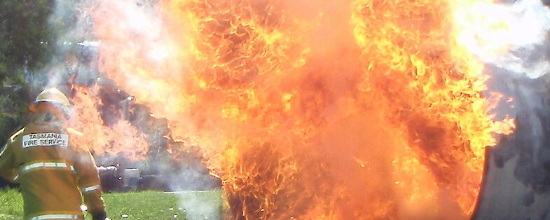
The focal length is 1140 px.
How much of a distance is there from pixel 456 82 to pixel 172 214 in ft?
26.2

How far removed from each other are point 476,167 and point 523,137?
1.23 feet

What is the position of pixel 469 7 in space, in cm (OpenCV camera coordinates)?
(130, -69, 764)

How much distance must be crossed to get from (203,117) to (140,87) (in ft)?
2.04

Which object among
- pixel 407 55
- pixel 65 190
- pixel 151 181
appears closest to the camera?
pixel 407 55

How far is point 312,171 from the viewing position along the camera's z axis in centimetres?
834

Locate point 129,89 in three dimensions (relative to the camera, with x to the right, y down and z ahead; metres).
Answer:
(-1.11, -0.16, 8.89)

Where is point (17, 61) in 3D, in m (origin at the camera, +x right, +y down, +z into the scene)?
(-2.85, -0.54, 12.90)

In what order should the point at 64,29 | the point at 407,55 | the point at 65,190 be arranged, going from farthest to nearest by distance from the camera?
the point at 64,29, the point at 65,190, the point at 407,55

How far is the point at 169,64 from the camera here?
28.1 ft

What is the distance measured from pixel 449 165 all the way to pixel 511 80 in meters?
0.72

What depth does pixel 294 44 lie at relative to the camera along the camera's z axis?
781cm

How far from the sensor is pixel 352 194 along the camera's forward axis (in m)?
8.30

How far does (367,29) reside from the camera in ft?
24.9

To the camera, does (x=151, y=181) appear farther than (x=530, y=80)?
Yes

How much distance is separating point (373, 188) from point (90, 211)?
2.35 metres

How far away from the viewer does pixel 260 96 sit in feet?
26.5

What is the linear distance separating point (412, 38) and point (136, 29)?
2.42 meters

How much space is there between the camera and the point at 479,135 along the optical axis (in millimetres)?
7528

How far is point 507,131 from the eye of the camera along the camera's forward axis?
7.54 metres

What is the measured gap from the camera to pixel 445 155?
25.8ft

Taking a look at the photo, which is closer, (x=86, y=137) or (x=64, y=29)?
(x=86, y=137)

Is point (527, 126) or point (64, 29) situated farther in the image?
point (64, 29)
